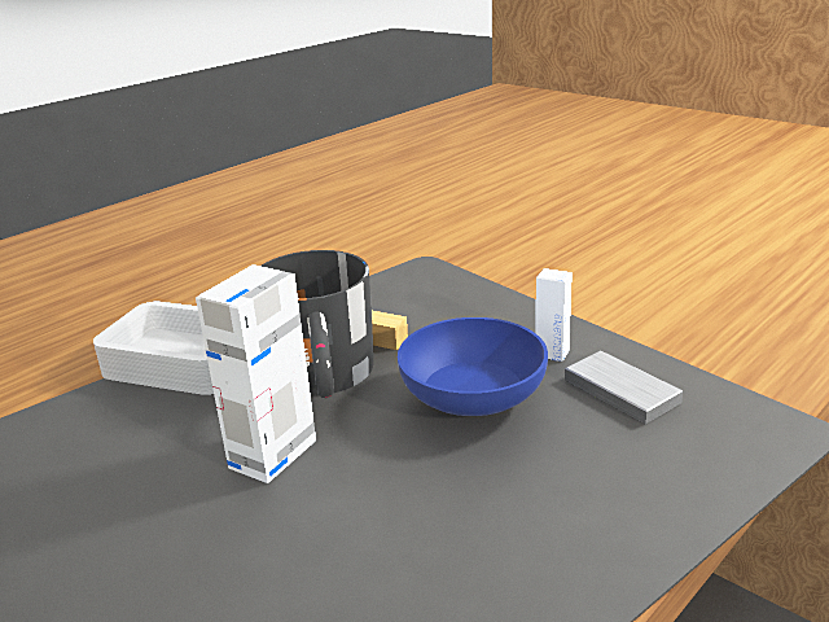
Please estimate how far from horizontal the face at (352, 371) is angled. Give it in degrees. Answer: About 87 deg.
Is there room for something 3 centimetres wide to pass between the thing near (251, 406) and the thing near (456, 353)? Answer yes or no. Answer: Yes.
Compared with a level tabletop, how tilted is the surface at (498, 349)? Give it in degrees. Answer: About 50 deg.
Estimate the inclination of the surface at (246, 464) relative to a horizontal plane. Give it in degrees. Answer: About 90 deg.
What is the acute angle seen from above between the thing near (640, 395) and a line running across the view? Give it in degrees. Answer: About 53 deg.
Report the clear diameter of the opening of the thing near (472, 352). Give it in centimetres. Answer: About 8 centimetres.
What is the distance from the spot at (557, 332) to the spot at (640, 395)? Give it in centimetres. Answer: About 7 centimetres.
